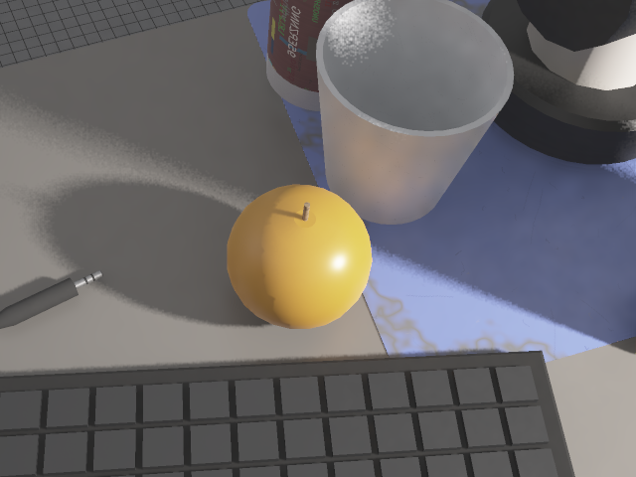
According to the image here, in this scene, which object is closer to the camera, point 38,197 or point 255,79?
point 38,197

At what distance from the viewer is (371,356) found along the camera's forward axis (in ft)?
1.33

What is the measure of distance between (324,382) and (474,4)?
0.28 metres

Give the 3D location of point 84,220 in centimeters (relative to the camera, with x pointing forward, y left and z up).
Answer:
(43.2, 11.3, 0.9)

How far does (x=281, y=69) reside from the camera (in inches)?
18.58

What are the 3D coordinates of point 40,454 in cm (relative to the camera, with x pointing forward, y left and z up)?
(35.2, 11.0, -8.6)

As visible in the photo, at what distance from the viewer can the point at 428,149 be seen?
0.38 m

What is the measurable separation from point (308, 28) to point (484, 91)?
0.302 ft

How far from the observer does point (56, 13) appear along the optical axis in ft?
4.94

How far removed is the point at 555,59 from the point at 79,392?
0.29m

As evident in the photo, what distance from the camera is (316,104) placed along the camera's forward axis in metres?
0.48

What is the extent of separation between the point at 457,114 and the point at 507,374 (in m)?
0.13

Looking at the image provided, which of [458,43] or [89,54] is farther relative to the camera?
[89,54]

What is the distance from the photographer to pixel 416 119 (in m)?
0.47

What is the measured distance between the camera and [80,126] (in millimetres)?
464

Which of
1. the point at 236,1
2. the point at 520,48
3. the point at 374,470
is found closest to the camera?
the point at 374,470

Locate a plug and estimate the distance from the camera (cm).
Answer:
[44, 300], 39.6 cm

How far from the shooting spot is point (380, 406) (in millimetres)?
374
